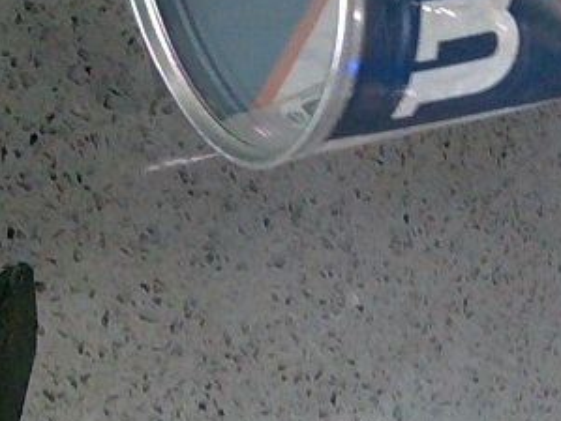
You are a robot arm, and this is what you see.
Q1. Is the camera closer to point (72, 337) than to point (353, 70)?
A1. No.

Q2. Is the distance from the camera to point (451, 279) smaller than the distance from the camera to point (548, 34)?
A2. No.

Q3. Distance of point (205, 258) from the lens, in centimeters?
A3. 18.5 centimeters.

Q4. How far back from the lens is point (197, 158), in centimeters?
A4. 18.4 centimeters.

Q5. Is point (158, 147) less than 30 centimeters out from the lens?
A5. Yes.

